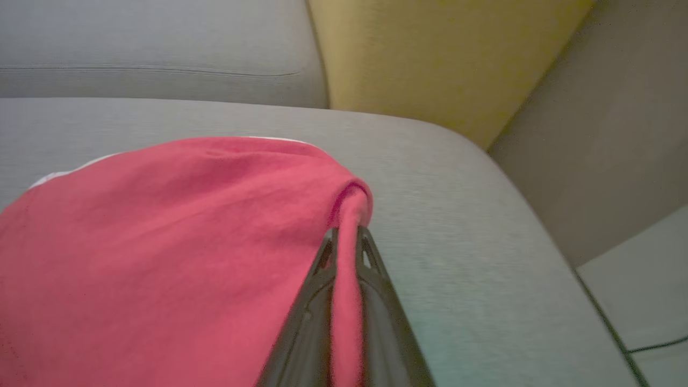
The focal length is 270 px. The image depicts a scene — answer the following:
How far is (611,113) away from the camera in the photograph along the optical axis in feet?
1.140

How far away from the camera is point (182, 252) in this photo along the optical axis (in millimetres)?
137

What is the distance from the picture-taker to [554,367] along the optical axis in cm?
15.3

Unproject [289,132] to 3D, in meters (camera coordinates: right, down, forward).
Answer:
(-0.052, -0.080, 0.254)

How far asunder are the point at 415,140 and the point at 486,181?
0.083m

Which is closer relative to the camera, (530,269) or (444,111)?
(530,269)

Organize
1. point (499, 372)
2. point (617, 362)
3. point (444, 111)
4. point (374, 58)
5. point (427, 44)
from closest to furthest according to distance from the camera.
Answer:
point (499, 372) < point (617, 362) < point (427, 44) < point (374, 58) < point (444, 111)

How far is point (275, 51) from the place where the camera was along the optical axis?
41.9 centimetres

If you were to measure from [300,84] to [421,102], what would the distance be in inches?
7.26

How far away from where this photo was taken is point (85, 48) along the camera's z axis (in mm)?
341

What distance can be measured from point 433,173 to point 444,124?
20.0cm

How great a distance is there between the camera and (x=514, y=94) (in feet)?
1.273

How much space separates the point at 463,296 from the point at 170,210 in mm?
188

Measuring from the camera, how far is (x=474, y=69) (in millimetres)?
346

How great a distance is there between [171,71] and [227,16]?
0.594ft

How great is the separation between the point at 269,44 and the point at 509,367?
1.664 feet

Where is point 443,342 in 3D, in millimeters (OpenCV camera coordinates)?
(56, 72, 148)

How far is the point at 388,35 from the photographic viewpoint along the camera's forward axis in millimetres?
325

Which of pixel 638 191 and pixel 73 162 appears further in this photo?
pixel 638 191

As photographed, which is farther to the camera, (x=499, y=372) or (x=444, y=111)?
(x=444, y=111)

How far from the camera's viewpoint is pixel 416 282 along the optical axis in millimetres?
169

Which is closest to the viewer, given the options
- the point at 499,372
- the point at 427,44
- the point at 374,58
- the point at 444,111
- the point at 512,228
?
the point at 499,372

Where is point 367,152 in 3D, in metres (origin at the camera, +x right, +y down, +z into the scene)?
(0.022, -0.059, 0.250)
